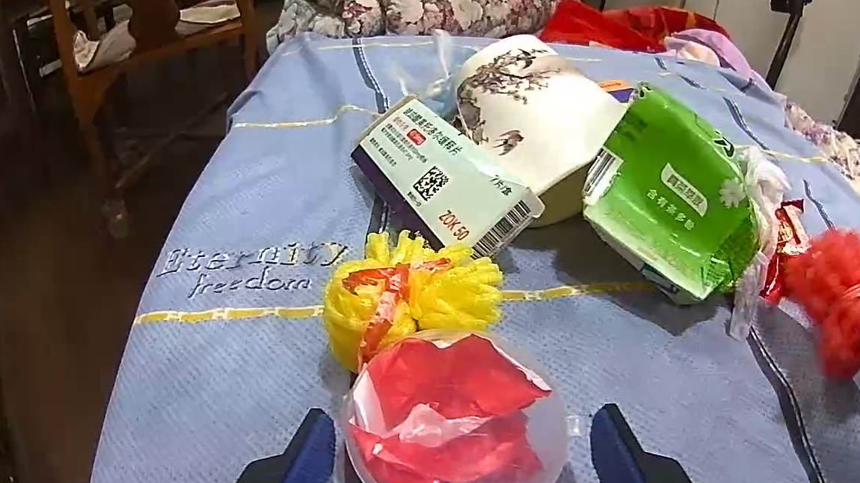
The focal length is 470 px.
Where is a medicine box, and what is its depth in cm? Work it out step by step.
Location: (449, 184)
Edges: (407, 225), (476, 145)
Span in pixels = √((476 - 407)² + (225 - 145)²) = 106 px
Physical span ≈ 4.4 cm
Depth = focal length × physical span / span in pixels = 470 × 4.4 / 106 = 19.5 cm
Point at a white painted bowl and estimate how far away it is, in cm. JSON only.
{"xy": [539, 108], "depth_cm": 18.6}
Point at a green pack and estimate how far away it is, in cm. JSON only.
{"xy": [675, 206], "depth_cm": 16.9}
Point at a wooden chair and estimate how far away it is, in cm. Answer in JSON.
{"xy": [139, 10], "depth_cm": 58.0}
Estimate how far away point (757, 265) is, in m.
0.179
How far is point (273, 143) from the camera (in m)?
0.249
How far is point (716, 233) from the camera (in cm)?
16.9
